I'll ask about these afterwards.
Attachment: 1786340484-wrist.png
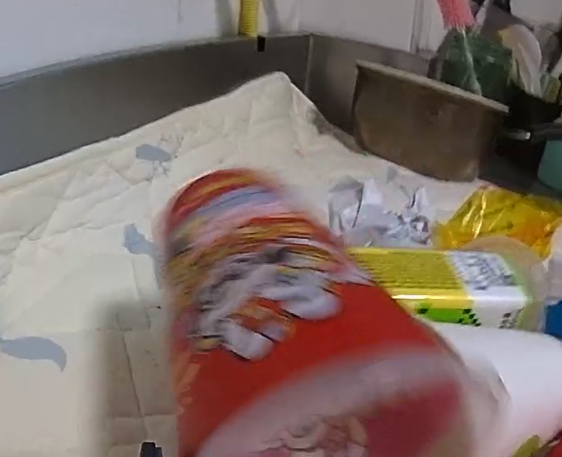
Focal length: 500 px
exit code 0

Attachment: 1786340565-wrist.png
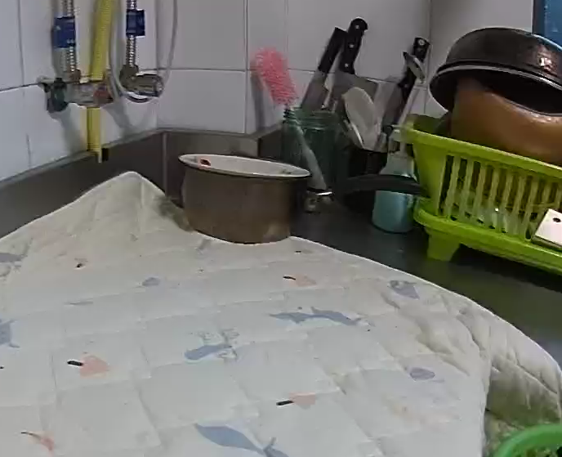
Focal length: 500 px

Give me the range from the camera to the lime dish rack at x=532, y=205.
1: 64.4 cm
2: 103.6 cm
1
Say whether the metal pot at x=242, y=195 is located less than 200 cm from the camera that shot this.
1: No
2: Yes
2
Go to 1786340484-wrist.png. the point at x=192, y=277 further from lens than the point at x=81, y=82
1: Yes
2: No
2
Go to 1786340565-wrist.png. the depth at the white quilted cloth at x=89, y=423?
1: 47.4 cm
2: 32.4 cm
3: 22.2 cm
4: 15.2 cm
2
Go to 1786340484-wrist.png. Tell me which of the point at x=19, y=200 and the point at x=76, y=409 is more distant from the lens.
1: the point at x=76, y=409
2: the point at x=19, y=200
2
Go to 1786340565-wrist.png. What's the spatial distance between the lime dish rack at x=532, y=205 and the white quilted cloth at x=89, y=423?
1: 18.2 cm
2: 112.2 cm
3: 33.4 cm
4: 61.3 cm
4
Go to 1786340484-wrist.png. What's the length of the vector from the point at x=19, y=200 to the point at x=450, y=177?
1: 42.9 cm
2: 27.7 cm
1
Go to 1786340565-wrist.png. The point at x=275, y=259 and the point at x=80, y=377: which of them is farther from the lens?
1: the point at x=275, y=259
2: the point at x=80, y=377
1
